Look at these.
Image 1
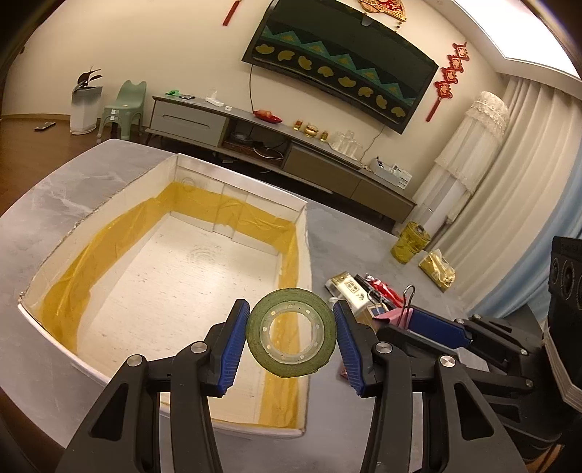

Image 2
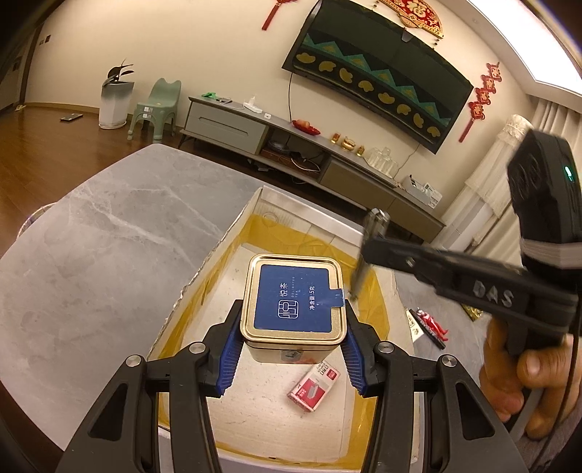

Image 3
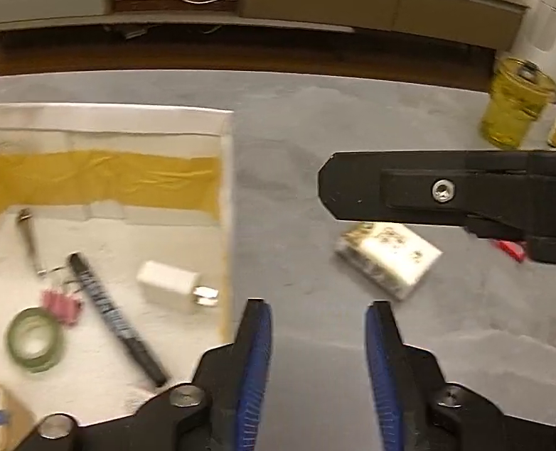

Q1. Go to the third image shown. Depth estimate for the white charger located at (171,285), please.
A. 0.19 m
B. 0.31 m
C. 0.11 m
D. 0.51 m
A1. B.

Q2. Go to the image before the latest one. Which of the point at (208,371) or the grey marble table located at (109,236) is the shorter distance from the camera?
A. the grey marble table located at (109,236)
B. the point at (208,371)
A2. B.

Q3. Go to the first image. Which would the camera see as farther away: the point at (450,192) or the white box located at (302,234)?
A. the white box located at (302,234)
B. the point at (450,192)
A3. B.

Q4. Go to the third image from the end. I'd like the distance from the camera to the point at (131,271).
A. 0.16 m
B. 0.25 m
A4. B.

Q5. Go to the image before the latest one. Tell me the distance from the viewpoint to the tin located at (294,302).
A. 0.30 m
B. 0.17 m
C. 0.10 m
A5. C.

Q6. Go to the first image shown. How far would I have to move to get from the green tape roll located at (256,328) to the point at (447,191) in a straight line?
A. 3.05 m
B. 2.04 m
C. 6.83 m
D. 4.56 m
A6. B.

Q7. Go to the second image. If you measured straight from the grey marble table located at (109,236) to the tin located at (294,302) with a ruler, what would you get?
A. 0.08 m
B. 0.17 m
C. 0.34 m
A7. C.

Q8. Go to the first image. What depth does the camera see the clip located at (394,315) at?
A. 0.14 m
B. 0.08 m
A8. A.

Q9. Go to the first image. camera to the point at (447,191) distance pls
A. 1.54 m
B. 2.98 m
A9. A.

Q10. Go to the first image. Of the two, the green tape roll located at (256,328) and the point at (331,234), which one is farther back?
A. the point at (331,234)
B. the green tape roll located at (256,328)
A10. A.

